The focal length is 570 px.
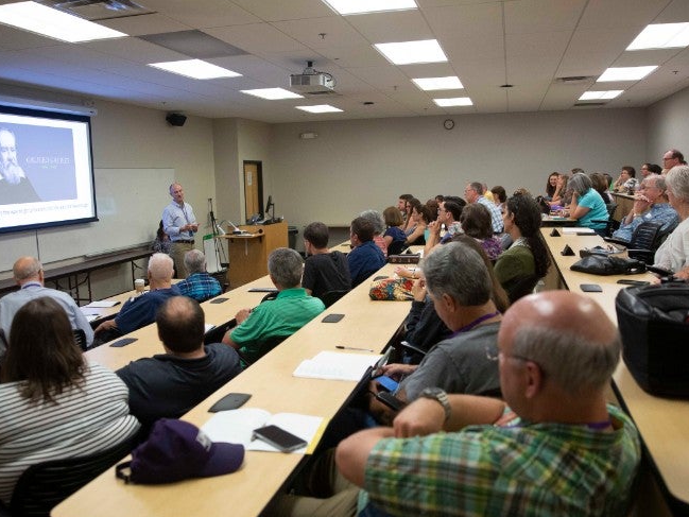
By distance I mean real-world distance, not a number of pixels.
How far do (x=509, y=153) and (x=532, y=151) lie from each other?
0.47 metres

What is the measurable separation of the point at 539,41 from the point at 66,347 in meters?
4.95

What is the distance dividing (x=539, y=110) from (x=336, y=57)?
23.8ft

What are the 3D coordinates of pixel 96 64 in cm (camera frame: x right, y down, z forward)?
(-251, -196, 577)

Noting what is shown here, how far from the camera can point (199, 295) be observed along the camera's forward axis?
4.52 m

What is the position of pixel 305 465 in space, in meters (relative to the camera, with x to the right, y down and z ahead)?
(-0.12, 0.62, 1.69)

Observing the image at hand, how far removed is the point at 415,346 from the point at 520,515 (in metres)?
1.54

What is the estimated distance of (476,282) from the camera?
2.03 m

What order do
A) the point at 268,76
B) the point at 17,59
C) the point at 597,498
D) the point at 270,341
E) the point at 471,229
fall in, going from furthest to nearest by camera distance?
the point at 268,76 > the point at 17,59 > the point at 471,229 > the point at 270,341 > the point at 597,498

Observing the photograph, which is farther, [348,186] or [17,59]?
[348,186]

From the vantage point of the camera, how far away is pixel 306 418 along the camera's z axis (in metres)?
1.93

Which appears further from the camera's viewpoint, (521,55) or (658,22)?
(521,55)

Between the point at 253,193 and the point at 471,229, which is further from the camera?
the point at 253,193

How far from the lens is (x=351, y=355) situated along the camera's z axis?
262cm

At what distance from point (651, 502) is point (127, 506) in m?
1.47

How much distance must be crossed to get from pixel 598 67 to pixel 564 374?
21.9 ft

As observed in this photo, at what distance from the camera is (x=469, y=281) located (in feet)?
6.66

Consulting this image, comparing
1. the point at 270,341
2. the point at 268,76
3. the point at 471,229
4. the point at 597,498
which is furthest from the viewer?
the point at 268,76

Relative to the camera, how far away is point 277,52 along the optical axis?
549cm

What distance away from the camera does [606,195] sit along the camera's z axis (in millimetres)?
8704

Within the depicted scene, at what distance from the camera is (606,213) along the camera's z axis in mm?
7255

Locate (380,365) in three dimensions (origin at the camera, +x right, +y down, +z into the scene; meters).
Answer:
(0.16, 0.47, 2.48)

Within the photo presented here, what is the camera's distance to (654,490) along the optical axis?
1660 millimetres
